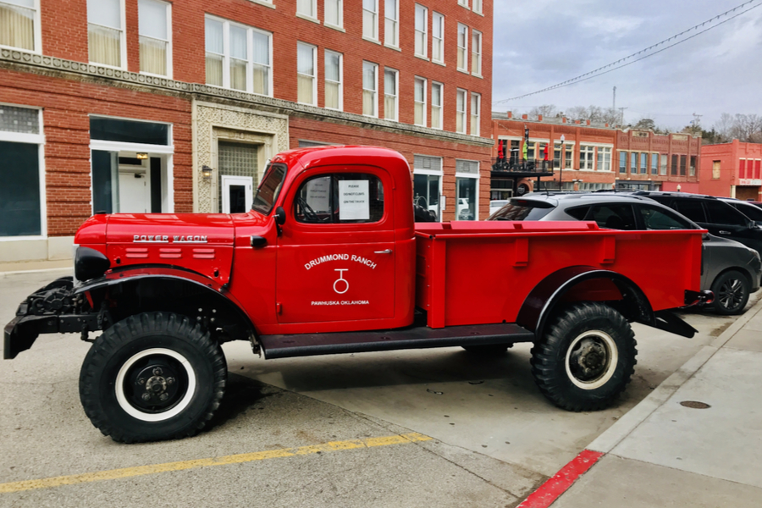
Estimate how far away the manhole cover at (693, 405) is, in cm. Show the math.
Edge pixels: (680, 403), (710, 406)
Actual span ≈ 27.1 cm
Apparent span = sqrt((710 - 680)^2 + (406 - 403)^2) = 30 px
Focal length ≈ 610 px
Distance from the camera = focal length * actual span / apparent span = 610 * 27.1 / 30 = 551.0 cm
